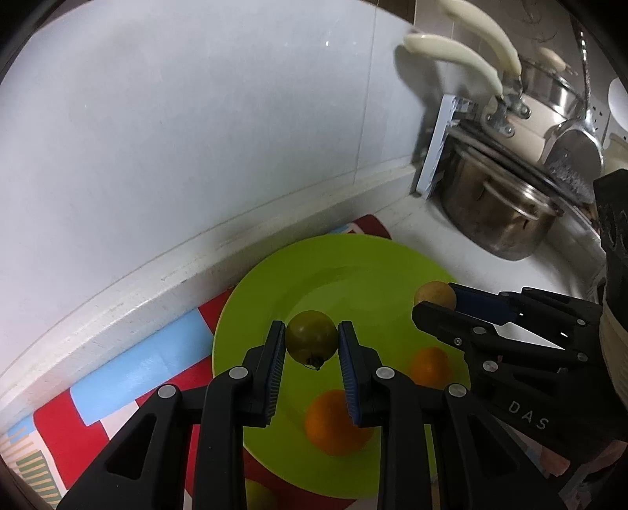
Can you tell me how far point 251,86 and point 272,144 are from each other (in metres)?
0.05

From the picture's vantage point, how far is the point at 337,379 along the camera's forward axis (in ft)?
0.52

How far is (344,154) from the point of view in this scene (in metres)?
0.22

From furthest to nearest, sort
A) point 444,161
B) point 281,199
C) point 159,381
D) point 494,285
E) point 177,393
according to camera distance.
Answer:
point 444,161
point 494,285
point 281,199
point 159,381
point 177,393

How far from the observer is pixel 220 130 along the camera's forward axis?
12.7 cm

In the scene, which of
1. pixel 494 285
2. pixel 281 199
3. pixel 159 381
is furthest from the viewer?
pixel 494 285

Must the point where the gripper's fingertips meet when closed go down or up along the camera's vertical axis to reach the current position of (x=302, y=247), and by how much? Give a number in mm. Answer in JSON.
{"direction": "up", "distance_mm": 52}

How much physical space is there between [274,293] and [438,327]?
124mm

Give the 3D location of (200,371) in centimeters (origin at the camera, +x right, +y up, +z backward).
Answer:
(-8.3, -7.9, -15.5)

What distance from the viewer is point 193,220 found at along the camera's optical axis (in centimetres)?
15.6

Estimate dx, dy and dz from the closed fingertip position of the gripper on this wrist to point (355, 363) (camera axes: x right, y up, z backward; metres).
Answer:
(0.017, -0.001, 0.046)

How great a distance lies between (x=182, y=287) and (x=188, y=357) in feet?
0.18

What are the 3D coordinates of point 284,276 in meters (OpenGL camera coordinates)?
(-0.022, -0.009, -0.200)

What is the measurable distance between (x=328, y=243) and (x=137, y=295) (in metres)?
0.17

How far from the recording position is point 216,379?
72 millimetres

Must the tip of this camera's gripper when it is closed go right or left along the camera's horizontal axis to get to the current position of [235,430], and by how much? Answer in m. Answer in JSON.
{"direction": "left", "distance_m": 0.020}

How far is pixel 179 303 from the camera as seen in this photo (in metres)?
0.17

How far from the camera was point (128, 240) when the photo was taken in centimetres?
12.5

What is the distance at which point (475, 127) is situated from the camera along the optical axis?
233mm

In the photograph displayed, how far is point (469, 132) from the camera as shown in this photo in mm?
221

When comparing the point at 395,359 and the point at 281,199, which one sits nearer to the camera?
the point at 395,359

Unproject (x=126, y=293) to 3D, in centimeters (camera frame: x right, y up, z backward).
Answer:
(-13.7, -2.0, -14.0)

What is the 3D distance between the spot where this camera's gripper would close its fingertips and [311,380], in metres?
0.05

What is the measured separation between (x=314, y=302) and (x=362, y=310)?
40 mm

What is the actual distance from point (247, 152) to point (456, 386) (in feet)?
0.58

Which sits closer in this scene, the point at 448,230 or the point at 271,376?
the point at 271,376
